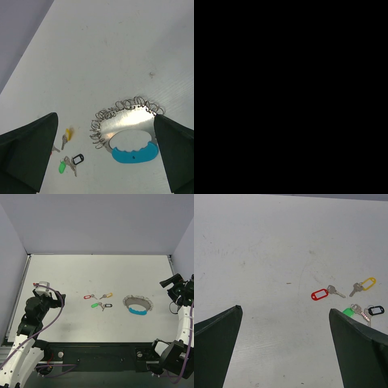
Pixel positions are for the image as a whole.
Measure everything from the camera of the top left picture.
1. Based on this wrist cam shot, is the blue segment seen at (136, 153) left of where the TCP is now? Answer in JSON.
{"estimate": false}
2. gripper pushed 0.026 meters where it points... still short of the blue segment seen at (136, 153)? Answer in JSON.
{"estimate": true}
